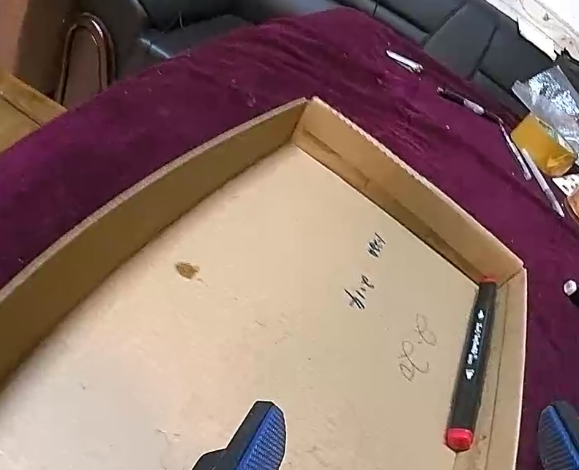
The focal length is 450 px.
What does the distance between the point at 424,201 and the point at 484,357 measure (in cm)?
11.2

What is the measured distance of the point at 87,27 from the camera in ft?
3.620

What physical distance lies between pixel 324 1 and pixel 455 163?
1.153m

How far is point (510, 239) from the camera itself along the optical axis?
1.274 ft

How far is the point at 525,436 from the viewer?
0.227 meters

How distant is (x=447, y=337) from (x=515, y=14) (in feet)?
5.280

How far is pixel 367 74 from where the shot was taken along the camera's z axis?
0.489 meters

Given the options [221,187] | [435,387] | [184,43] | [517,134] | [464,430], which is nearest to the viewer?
[464,430]

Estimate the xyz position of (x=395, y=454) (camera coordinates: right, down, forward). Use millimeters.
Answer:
(46, 102, 186)

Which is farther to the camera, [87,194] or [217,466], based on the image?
[87,194]

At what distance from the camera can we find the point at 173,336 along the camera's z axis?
0.608 feet

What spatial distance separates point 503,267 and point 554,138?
42.2cm

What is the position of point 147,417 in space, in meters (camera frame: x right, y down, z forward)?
(-0.058, 0.066, 0.157)

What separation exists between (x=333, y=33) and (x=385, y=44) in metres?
0.116

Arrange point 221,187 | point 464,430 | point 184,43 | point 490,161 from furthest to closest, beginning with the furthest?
1. point 184,43
2. point 490,161
3. point 221,187
4. point 464,430

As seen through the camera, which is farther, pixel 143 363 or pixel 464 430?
pixel 464 430

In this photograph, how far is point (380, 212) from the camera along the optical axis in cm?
31.0

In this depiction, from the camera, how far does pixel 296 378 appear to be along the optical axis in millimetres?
195

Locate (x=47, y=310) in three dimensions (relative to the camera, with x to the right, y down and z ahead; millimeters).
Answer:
(-97, 25, 157)

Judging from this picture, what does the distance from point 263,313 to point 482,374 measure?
13.0 centimetres

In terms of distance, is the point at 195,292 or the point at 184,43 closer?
the point at 195,292

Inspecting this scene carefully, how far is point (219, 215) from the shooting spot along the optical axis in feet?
0.805

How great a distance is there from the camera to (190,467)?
0.150m
